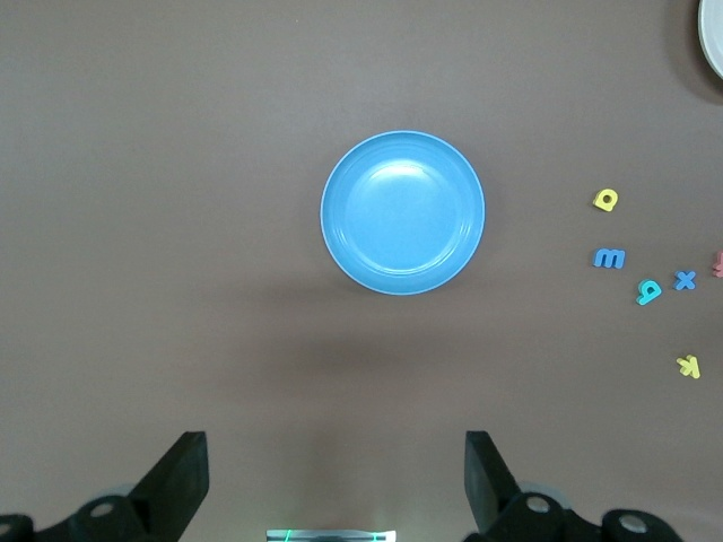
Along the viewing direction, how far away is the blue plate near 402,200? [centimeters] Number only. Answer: 53.6
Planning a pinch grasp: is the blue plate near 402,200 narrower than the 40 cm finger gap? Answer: Yes.
